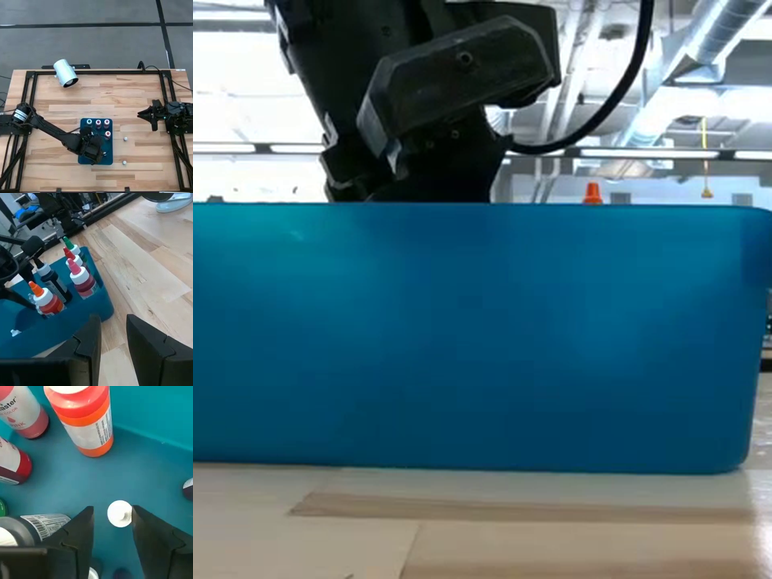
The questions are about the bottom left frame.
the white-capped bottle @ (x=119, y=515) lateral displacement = 0.4 centimetres right
